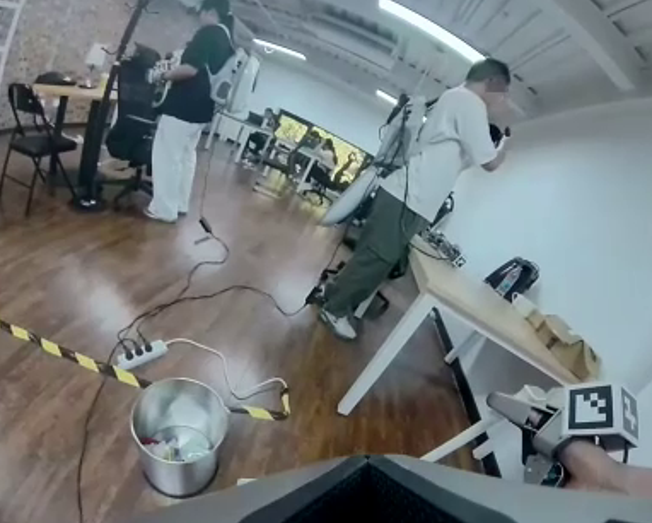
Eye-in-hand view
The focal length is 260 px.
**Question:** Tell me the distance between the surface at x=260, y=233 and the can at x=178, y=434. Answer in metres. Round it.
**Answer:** About 2.00 metres.

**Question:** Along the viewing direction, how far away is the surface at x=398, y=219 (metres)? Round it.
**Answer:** About 1.24 metres.

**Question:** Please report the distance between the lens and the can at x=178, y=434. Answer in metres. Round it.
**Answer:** About 0.68 metres.

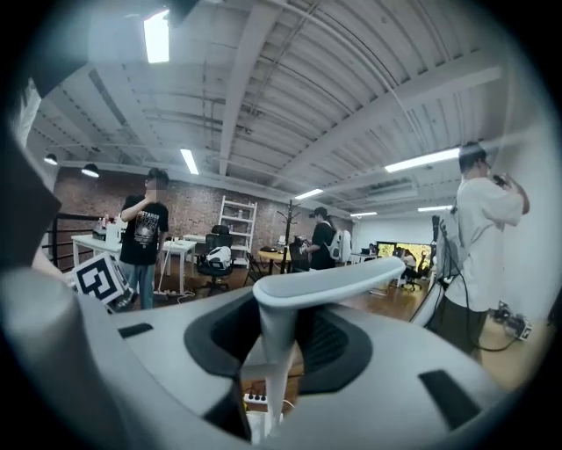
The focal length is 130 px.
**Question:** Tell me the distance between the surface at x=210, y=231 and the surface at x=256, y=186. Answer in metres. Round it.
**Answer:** About 2.12 metres.

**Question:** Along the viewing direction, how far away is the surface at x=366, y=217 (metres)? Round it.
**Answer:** About 5.04 metres.

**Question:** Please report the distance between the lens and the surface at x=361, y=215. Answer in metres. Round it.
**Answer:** About 4.86 metres.

